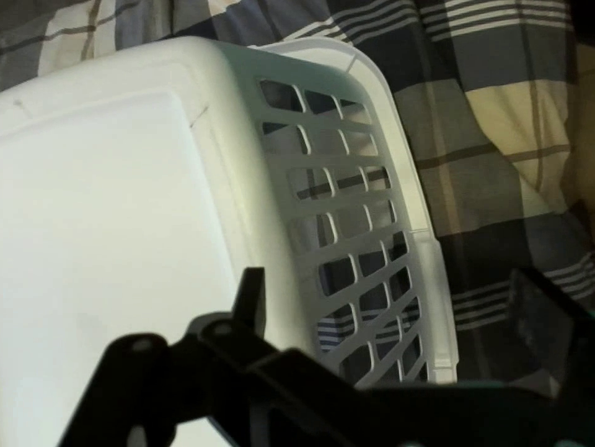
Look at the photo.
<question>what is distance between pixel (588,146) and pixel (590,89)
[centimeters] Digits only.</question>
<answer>13.3</answer>
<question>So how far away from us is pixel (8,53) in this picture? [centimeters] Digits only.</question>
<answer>70.5</answer>
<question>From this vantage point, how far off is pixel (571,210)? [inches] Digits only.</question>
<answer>21.5</answer>
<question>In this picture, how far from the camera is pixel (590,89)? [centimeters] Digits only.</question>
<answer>106.3</answer>
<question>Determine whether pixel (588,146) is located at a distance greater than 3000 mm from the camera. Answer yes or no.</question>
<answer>No</answer>
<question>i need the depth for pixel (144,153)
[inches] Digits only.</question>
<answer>11.5</answer>
